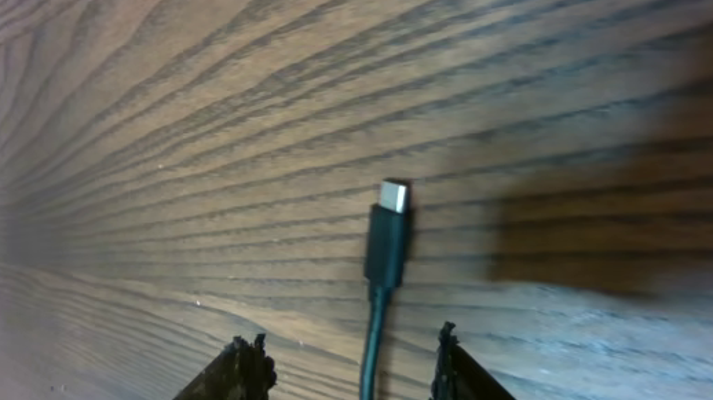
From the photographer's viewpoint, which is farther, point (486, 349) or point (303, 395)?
point (303, 395)

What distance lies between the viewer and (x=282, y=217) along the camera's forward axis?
0.14 meters

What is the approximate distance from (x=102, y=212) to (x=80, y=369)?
144 mm

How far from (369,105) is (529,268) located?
5.6 cm

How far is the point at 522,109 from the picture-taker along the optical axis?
97 millimetres

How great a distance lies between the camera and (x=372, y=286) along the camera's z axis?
12.9 cm

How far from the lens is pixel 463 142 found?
0.347ft

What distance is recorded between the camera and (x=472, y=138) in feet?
0.34

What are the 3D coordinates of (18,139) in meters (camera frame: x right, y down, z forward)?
(-0.181, -0.032, 0.236)

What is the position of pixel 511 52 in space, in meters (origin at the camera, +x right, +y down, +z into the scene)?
(0.033, -0.031, 0.094)

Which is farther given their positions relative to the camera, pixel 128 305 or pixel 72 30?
pixel 128 305

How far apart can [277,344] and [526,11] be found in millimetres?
135

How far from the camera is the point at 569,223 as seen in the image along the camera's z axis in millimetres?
98

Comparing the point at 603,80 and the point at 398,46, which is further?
the point at 398,46

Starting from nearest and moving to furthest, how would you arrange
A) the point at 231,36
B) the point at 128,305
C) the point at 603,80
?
1. the point at 603,80
2. the point at 231,36
3. the point at 128,305

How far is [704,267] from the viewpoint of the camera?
0.284 ft

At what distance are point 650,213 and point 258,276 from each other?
121 millimetres

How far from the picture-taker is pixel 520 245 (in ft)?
0.34

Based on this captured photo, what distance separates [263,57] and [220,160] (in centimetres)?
4.1

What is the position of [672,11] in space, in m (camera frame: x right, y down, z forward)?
(0.056, -0.033, 0.078)

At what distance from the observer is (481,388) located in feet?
0.23

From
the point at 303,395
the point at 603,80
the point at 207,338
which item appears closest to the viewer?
the point at 603,80

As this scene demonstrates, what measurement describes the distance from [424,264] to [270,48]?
0.07 metres
